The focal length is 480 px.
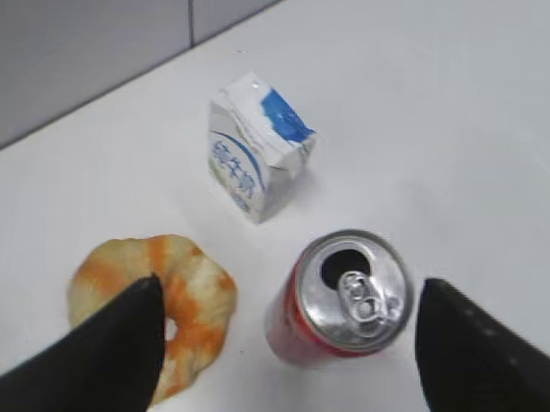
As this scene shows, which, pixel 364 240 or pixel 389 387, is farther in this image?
pixel 389 387

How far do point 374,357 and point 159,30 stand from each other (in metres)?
0.311

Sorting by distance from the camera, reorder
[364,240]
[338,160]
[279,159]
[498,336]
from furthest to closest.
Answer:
[338,160]
[279,159]
[364,240]
[498,336]

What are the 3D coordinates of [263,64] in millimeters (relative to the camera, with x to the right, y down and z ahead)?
(-11, -132, 444)

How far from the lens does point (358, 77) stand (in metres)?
0.451

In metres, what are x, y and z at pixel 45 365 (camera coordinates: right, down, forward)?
(-0.037, 0.026, 0.080)

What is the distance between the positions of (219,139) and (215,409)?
0.587ft

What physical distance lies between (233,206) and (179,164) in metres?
0.056

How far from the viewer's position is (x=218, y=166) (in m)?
0.361

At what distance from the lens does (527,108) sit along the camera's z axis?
1.509 ft

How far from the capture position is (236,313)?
0.348m

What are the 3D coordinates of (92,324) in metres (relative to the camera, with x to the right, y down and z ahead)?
(-0.034, 0.022, 0.093)

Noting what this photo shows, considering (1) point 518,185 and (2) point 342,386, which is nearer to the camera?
(2) point 342,386

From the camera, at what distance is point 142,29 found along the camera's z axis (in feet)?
1.285

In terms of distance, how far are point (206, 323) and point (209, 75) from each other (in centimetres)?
22.3

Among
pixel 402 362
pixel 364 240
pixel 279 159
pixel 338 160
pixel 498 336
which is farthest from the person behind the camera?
pixel 338 160

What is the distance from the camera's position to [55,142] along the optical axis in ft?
1.252

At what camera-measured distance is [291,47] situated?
45.6cm

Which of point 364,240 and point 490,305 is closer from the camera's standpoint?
point 364,240

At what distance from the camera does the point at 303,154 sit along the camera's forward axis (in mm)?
309

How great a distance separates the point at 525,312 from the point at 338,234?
0.236m

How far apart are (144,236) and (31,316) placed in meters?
0.088

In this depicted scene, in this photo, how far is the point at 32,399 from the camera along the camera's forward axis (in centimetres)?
7.0
